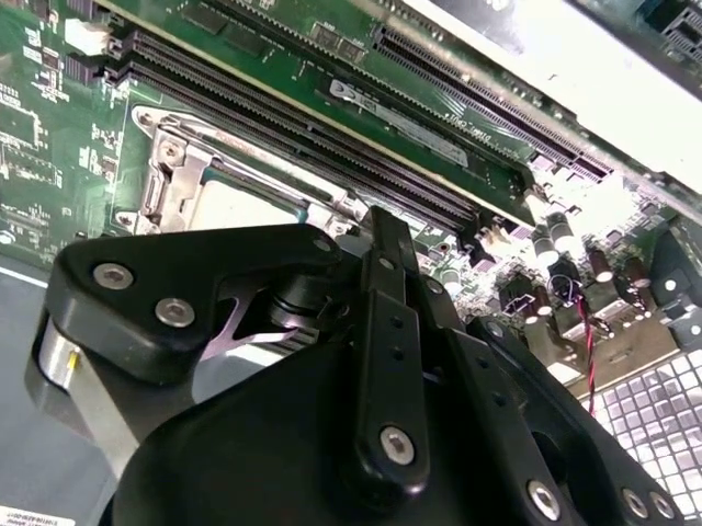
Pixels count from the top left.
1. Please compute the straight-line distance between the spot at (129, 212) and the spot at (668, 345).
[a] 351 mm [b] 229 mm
[b]
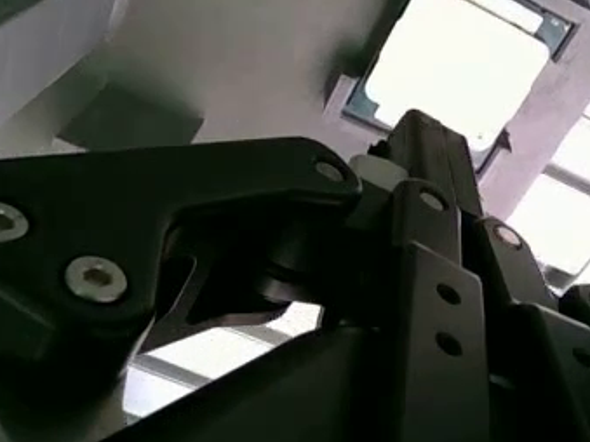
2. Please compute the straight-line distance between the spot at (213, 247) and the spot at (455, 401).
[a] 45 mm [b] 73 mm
[a]
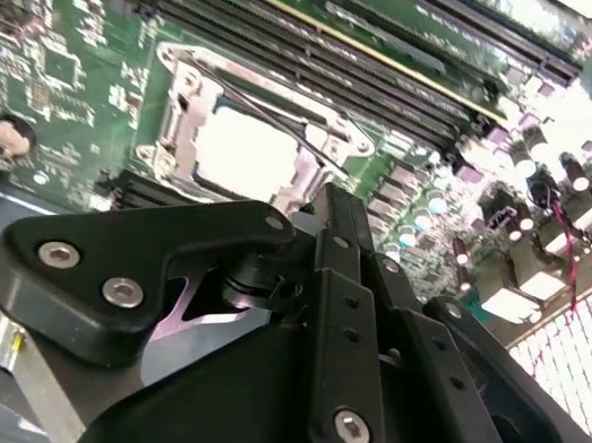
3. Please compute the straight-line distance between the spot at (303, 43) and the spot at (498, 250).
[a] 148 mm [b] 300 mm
[a]
